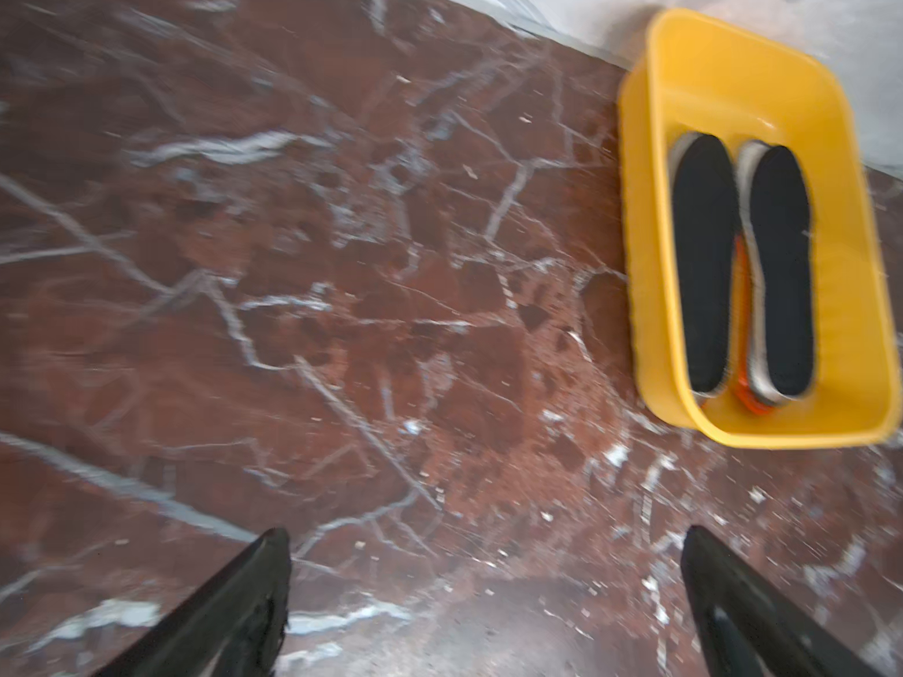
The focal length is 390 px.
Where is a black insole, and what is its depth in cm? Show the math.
Location: (704, 187)
Endpoints: (702, 136), (712, 390)
Size in the image = √((712 − 702)² + (390 − 136)²) = 254 px
True size ≈ 22.9 cm
Distance = focal length × true size ÷ size in the image = 390 × 22.9 ÷ 254 = 35.2 cm
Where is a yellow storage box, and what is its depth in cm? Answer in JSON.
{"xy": [719, 81], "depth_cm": 40.6}
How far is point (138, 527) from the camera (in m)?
0.227
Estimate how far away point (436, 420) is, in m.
0.289
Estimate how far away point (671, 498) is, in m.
0.340
